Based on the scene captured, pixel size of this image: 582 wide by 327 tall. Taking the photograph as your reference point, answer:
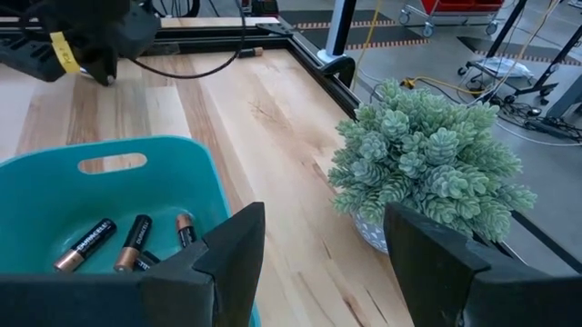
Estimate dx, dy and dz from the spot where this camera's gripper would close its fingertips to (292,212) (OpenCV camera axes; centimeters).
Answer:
(-1.4, 3.0, 19.0)

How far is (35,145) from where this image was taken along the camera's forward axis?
0.316 metres

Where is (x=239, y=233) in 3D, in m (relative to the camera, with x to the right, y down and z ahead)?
(-0.015, 0.018, 0.079)

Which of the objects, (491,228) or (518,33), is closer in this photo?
(491,228)

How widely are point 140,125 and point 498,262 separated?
38.9 cm

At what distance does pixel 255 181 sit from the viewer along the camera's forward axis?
32.3 cm

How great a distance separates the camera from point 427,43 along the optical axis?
338.5 centimetres

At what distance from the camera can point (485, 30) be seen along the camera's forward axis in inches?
155.38

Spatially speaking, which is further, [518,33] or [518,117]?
[518,33]

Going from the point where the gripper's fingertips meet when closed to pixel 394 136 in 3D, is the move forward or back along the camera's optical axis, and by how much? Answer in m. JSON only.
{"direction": "forward", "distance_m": 0.102}

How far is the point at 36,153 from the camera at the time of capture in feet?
0.673

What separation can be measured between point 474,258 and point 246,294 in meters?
0.059

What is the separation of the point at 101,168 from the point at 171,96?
0.153 m

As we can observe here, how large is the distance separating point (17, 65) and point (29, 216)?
7.40 inches

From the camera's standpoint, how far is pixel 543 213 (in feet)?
5.410

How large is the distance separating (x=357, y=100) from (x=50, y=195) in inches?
14.89

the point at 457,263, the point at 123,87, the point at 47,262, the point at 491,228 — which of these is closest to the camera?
the point at 457,263

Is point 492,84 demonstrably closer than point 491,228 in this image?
No

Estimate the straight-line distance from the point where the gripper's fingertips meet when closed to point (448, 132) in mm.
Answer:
125

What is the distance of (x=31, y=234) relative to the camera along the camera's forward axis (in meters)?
0.211

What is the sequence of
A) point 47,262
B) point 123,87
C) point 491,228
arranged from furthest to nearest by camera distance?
point 123,87 → point 47,262 → point 491,228

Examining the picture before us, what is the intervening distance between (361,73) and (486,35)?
97.00 inches

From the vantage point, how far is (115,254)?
23.8 centimetres

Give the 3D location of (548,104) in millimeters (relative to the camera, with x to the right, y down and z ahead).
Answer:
(2216, -532, 2550)

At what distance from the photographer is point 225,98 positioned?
0.433m

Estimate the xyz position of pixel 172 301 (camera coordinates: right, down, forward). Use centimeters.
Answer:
(-1.9, 2.1, 4.5)

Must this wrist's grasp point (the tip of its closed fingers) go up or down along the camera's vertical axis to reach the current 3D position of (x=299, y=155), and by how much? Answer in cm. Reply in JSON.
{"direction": "up", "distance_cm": 2.9}
